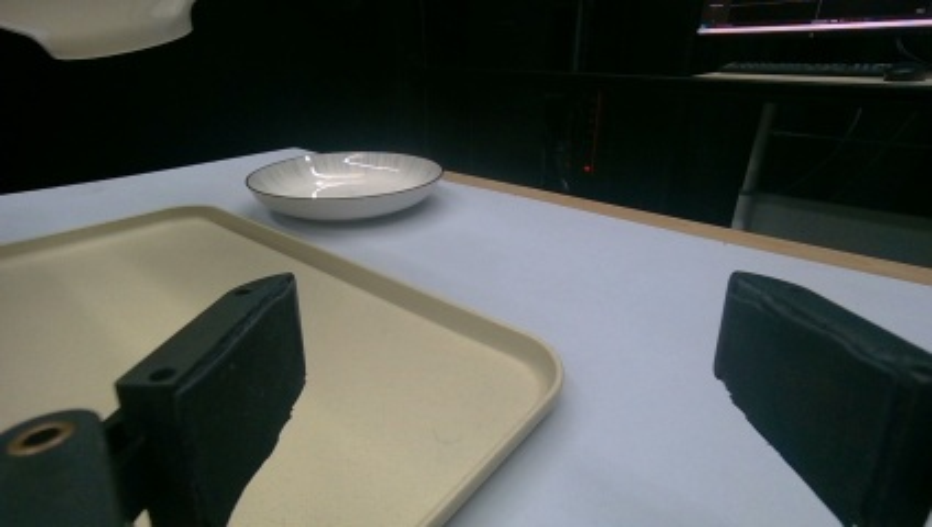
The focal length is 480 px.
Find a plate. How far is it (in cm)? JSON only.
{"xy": [348, 185], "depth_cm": 50.2}
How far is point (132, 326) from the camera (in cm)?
25.5
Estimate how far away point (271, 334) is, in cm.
7.7
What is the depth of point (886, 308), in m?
0.282
